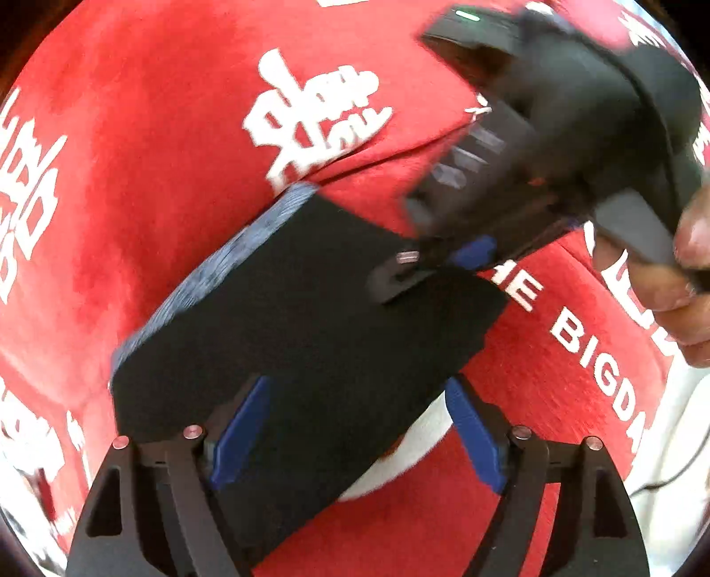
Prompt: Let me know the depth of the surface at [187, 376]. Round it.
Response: It's 19 cm away.

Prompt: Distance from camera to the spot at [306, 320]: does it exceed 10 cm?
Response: Yes.

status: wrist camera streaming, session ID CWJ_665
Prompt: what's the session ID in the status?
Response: CWJ_665

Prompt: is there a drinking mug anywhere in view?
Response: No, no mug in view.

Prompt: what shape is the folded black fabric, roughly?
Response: It's roughly rectangular, lying at a slant.

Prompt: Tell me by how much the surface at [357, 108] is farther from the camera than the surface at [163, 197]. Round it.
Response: Around 7 cm deeper.

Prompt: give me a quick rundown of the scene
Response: A folded black fabric item with a greyish-blue edge lies on red cloth printed with white characters and lettering. Black gripper fingers with blue pads reach in from the bottom. At the right, a hand holds another black gripper device over the fabric.

